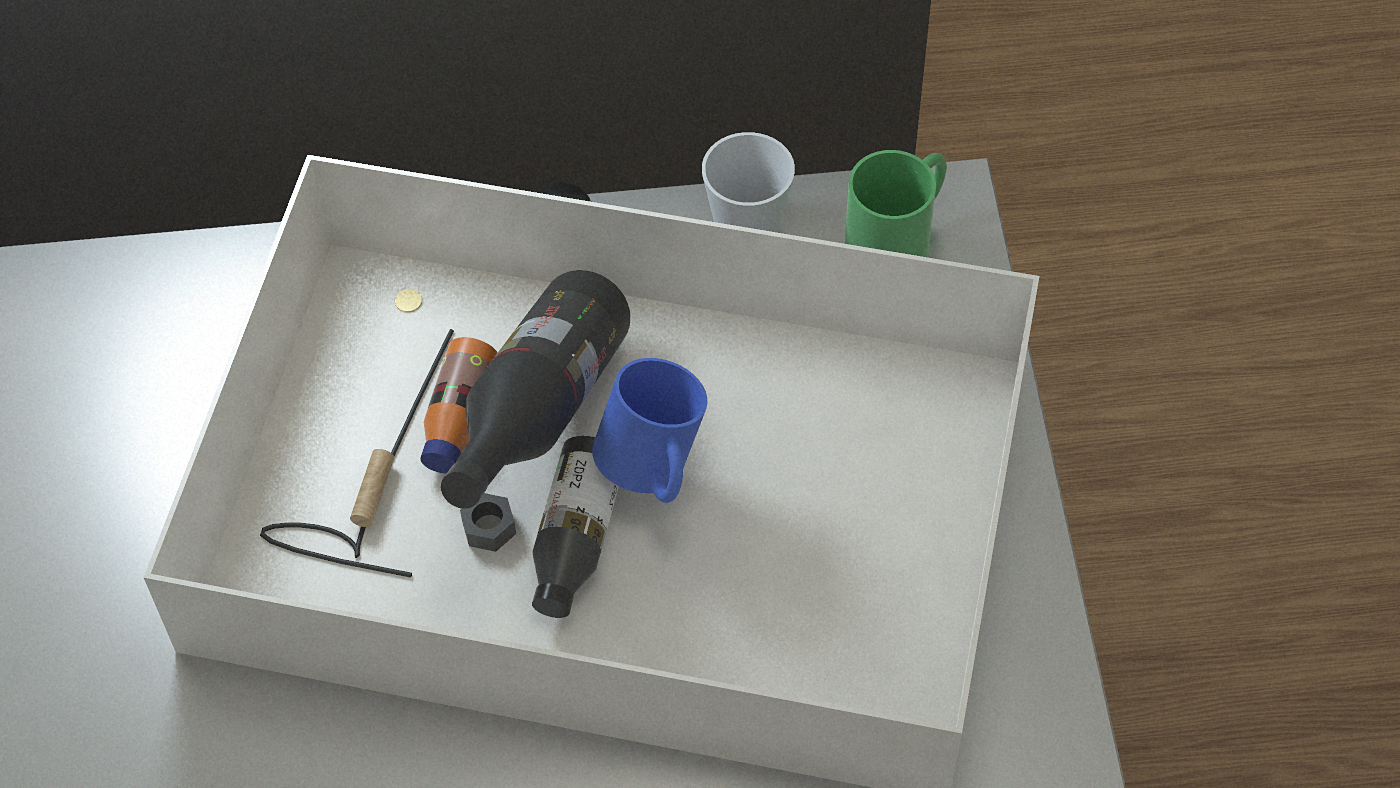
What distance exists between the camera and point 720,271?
1944 mm

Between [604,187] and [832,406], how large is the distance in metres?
0.707

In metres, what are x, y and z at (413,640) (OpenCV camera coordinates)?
(-0.207, 0.178, 1.718)

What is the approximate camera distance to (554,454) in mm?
1918

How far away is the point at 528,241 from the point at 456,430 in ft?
0.596

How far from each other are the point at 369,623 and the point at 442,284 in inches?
15.61

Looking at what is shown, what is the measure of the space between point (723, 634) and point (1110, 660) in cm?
83.0

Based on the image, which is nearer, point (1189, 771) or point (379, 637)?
point (379, 637)

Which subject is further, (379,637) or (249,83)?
(249,83)

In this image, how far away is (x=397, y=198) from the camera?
77.01 inches

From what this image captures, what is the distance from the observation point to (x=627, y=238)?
193.4 cm

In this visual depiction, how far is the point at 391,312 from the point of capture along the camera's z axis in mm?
1995

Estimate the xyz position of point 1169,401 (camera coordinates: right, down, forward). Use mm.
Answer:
(536, 9, 2714)

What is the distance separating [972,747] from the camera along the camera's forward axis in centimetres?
177.7

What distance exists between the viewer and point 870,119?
2.523 meters

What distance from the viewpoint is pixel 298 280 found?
6.430 ft

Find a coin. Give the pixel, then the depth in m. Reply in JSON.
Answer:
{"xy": [408, 300], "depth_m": 1.999}

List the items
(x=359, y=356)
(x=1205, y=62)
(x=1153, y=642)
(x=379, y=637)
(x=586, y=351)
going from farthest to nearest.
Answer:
(x=1205, y=62)
(x=1153, y=642)
(x=359, y=356)
(x=586, y=351)
(x=379, y=637)
